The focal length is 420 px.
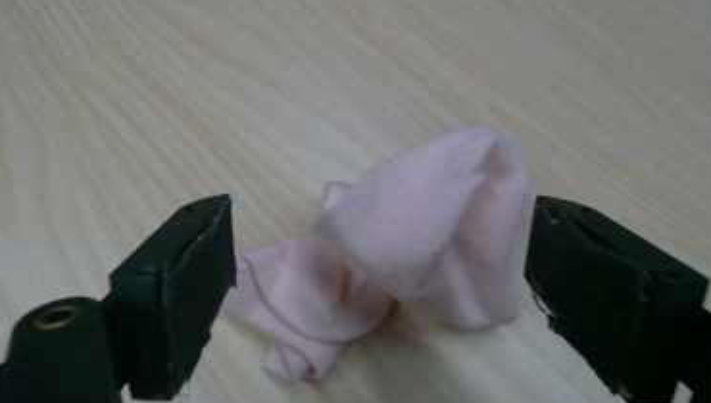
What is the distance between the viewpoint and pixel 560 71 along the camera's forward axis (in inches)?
7.75

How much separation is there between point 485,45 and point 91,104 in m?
0.185

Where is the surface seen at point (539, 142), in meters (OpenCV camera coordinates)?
(0.079, -0.025, 0.182)

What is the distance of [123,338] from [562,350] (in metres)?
0.143

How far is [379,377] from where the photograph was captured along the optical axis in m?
0.145

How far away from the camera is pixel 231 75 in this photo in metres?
0.190

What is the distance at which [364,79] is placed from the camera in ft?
0.628

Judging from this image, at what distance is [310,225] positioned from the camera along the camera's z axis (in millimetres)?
165

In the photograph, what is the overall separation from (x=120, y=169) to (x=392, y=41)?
5.37 inches

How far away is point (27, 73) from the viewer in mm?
188

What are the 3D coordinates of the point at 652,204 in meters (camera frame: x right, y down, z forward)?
(0.121, 0.001, 0.173)

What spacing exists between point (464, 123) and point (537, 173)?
0.122ft

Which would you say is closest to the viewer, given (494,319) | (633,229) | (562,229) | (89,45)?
(562,229)

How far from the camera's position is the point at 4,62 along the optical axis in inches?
7.48

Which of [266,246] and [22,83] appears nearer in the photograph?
[266,246]

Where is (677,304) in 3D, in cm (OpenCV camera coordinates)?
(4.8, 1.5, 6.4)

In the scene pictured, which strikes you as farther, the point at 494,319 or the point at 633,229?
the point at 633,229

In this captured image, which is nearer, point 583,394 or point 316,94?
point 583,394

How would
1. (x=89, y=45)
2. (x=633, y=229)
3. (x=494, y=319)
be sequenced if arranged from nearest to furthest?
(x=494, y=319), (x=633, y=229), (x=89, y=45)

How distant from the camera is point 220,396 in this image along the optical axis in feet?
0.462

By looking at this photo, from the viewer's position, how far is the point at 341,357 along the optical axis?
14.7cm

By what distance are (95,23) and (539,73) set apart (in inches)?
8.52

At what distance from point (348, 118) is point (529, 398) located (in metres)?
0.127
